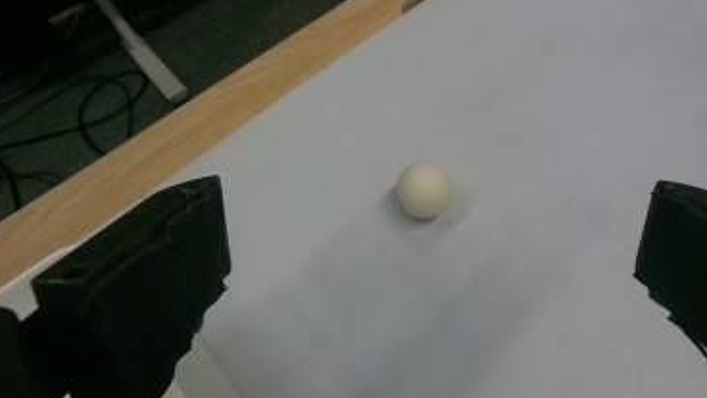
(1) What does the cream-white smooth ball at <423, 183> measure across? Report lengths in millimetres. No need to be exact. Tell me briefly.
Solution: About 38 millimeters.
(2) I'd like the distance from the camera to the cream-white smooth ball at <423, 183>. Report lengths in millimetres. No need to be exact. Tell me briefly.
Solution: The camera is 279 millimeters from the cream-white smooth ball at <423, 183>.
